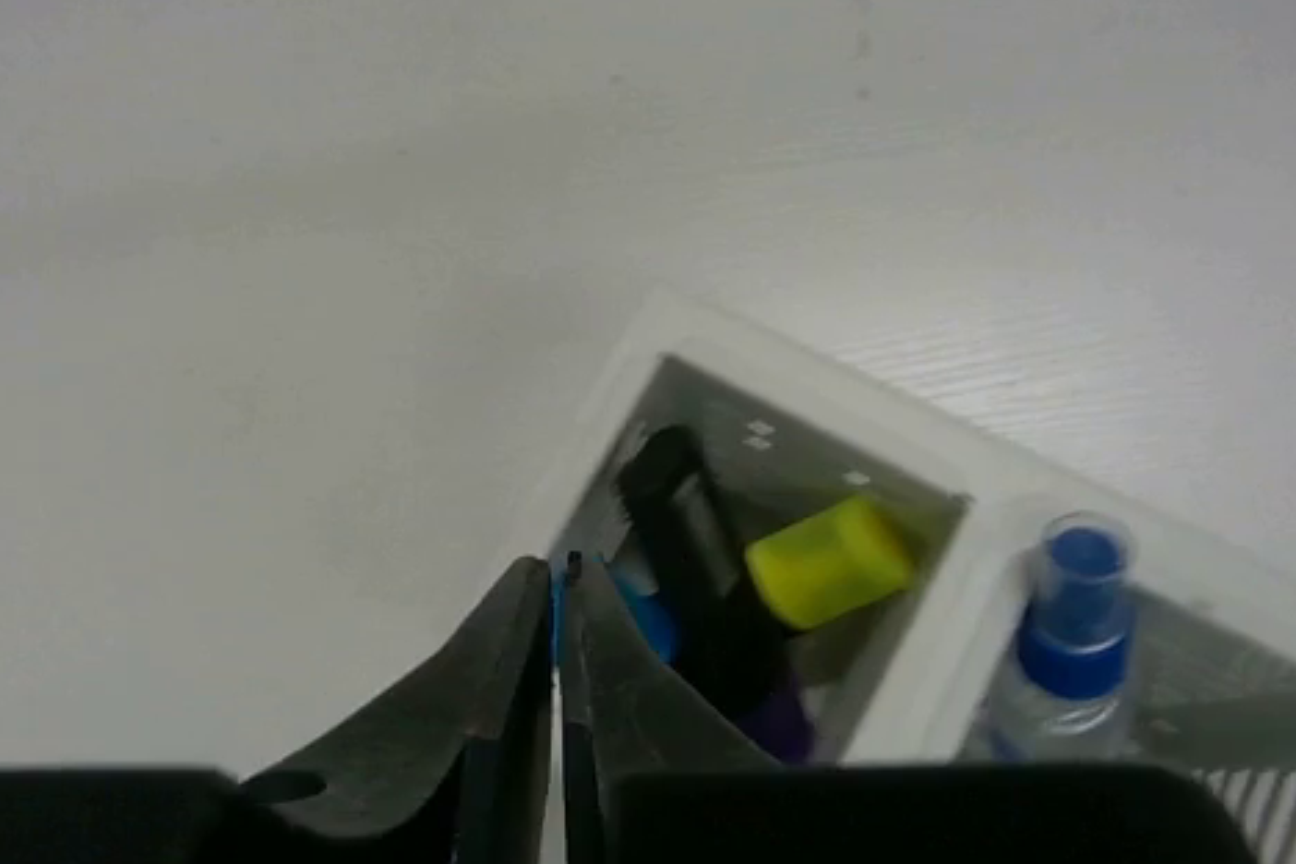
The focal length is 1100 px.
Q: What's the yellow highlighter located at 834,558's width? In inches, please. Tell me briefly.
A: For the yellow highlighter located at 834,558, the width is 1.0 in.
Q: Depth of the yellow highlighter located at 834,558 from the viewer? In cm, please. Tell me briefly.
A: The yellow highlighter located at 834,558 is at a depth of 26.1 cm.
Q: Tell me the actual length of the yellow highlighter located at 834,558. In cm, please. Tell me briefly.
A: The longest side of the yellow highlighter located at 834,558 is approximately 3.6 cm.
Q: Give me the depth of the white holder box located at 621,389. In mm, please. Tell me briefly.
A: In camera coordinates, the white holder box located at 621,389 has a depth of 245 mm.
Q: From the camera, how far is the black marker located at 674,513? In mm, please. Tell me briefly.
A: The camera sees the black marker located at 674,513 at a depth of 235 mm.
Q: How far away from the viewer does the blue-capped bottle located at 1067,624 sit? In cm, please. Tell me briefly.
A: The blue-capped bottle located at 1067,624 is at a depth of 21.8 cm.
